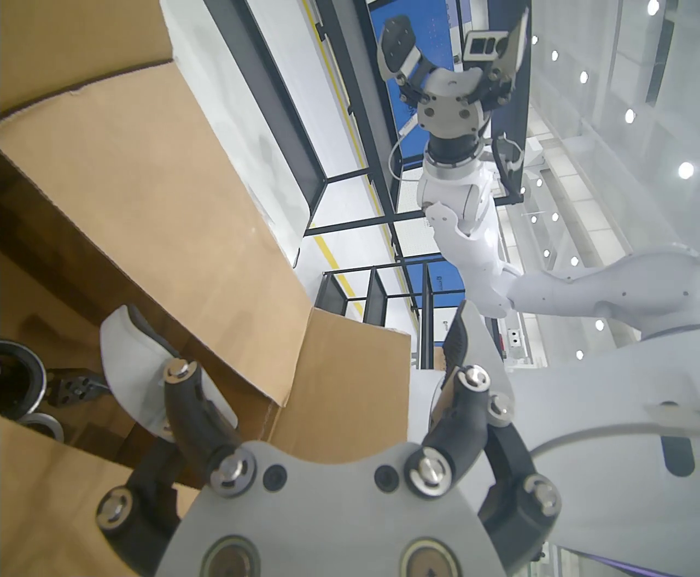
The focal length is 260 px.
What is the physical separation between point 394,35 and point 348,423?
36.7cm

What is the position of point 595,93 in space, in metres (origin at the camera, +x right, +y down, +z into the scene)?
(4.057, -3.117, 3.599)

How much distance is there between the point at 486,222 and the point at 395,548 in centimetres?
47.8

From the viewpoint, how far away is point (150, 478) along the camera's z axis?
0.228 ft

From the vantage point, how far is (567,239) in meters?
4.207

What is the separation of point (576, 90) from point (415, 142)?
3.761 metres

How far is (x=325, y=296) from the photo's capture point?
1846mm

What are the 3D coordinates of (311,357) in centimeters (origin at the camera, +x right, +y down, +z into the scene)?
(-2.2, 6.2, 25.3)

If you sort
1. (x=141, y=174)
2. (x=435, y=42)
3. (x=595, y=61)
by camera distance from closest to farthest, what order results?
(x=141, y=174) → (x=435, y=42) → (x=595, y=61)

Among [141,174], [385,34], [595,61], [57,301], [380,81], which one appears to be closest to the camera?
[141,174]

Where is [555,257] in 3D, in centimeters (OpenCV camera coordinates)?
(378.0, -62.1, 429.8)

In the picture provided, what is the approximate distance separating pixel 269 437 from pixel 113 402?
16.2 centimetres

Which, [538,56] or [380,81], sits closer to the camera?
[380,81]

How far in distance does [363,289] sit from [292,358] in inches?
94.22

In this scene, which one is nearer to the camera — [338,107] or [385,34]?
[385,34]

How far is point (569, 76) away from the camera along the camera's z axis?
153.27 inches

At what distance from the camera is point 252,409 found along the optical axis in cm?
21.6

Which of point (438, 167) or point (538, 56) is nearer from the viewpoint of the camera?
point (438, 167)

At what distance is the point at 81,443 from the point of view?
208 millimetres

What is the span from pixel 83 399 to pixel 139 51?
259mm

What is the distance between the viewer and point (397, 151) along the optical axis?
3.237 ft

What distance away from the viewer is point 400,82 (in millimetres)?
265

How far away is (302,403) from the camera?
224mm
